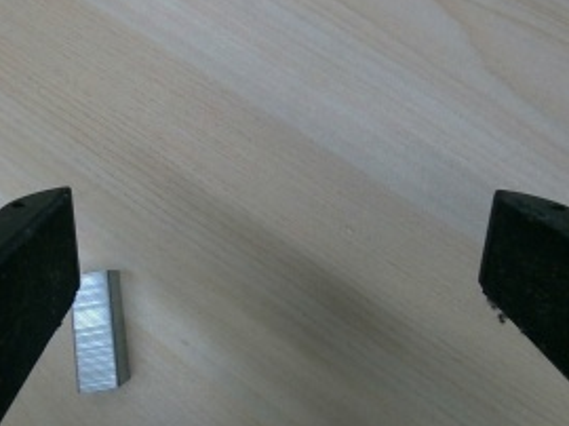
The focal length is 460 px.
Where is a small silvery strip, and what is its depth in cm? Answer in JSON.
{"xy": [100, 323], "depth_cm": 13.5}
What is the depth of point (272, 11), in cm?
16.3
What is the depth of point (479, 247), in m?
0.141
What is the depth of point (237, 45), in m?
0.162
